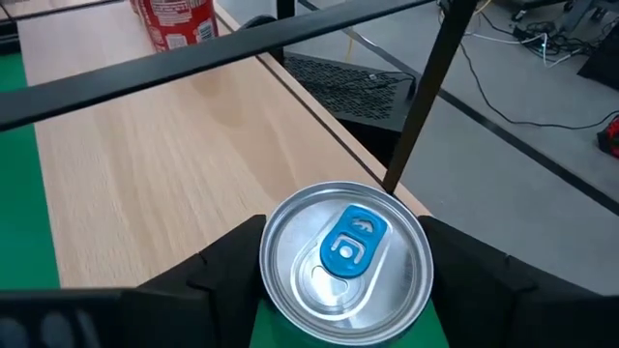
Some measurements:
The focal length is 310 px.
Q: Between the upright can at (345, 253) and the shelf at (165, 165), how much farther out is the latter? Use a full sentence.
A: In this image, the shelf at (165, 165) is behind the upright can at (345, 253) by roughly 13.7 cm.
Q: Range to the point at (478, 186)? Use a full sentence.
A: The camera is separated from the point at (478, 186) by 137.2 cm.
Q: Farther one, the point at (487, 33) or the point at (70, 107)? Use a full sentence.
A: Between the point at (487, 33) and the point at (70, 107), the one lying at greater depth is the point at (487, 33).
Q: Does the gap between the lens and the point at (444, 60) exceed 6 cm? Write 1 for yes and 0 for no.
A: 1
